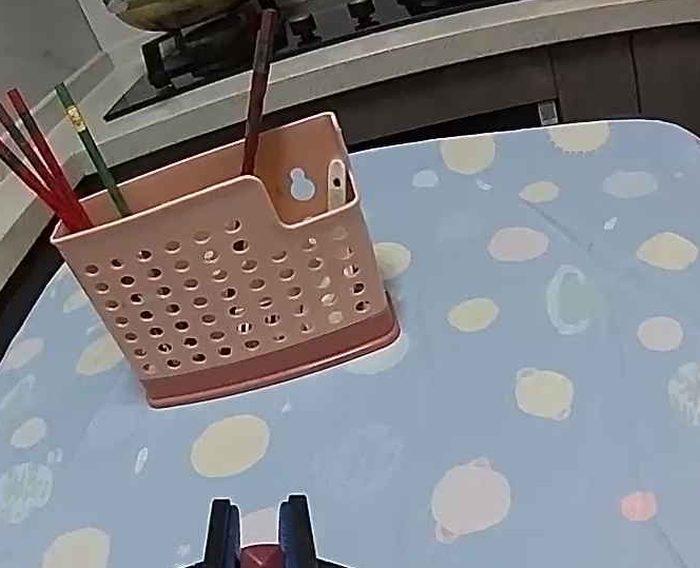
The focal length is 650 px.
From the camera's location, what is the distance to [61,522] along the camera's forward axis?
0.369 meters

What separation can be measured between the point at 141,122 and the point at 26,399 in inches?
19.71

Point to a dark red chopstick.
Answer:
[260, 565]

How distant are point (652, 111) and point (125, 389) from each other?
2.550ft

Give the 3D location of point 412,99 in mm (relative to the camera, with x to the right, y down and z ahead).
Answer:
(86, -244, 842)

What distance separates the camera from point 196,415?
42.4cm

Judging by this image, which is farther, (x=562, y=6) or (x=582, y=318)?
(x=562, y=6)

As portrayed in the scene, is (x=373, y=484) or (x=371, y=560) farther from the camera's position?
(x=373, y=484)

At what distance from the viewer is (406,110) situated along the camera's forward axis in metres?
0.851

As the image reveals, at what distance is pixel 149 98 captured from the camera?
935 millimetres

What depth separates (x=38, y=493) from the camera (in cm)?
39.5

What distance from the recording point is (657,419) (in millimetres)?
322

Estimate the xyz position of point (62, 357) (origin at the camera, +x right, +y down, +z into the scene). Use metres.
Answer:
(-0.247, 0.061, 0.525)

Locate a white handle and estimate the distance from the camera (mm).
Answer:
(337, 182), 424 mm

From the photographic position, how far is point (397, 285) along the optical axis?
0.483 m

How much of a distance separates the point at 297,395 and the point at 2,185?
0.698 metres

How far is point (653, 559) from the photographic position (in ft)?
0.851

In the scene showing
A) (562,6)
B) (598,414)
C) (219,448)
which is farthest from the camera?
(562,6)

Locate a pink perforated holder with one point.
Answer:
(232,275)

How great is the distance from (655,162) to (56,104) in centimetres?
100.1
